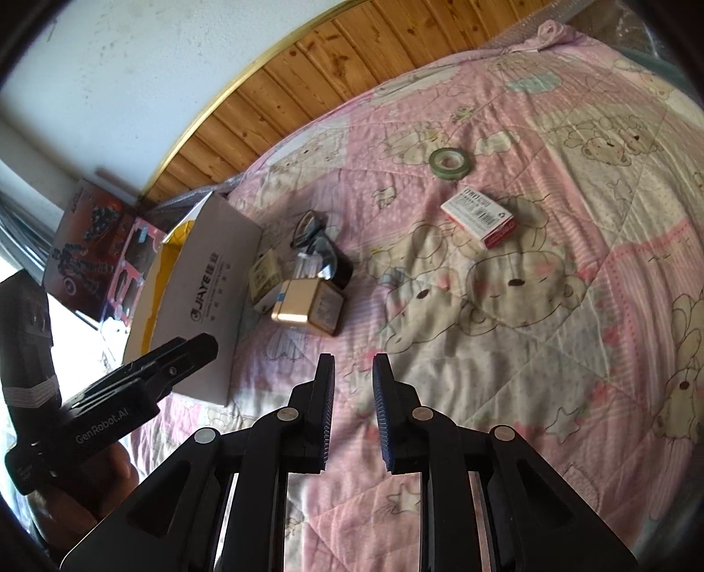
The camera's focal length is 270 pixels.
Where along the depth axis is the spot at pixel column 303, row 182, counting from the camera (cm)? 46.2 cm.
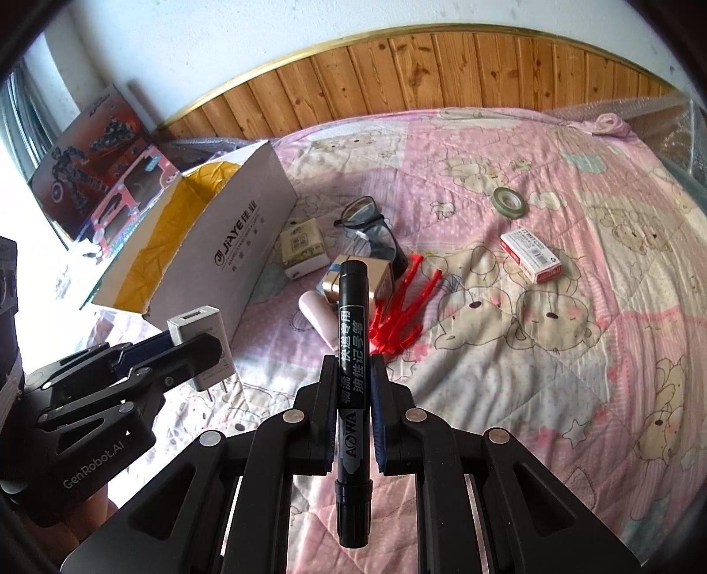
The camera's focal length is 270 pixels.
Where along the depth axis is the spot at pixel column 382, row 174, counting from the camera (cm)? 41.7 cm.
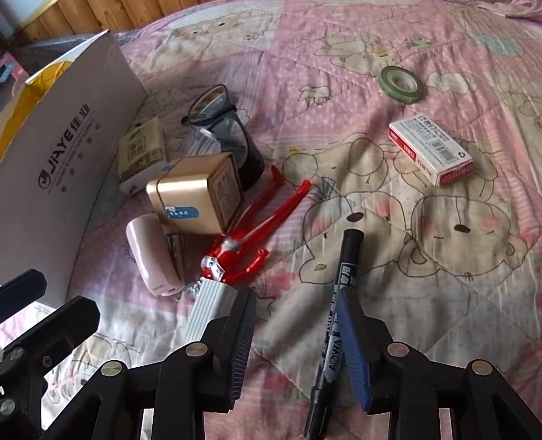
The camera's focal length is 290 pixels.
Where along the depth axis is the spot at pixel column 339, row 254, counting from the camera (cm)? 19.0 cm.
